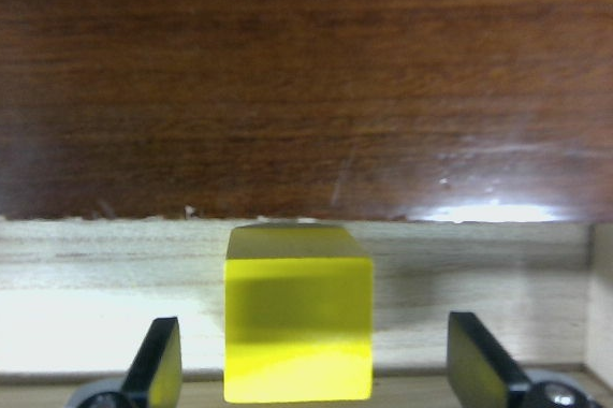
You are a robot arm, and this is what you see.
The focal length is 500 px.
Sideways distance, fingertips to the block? left: 0.5 cm
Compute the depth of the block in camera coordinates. about 16.2 cm
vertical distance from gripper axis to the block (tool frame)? up: 1.6 cm
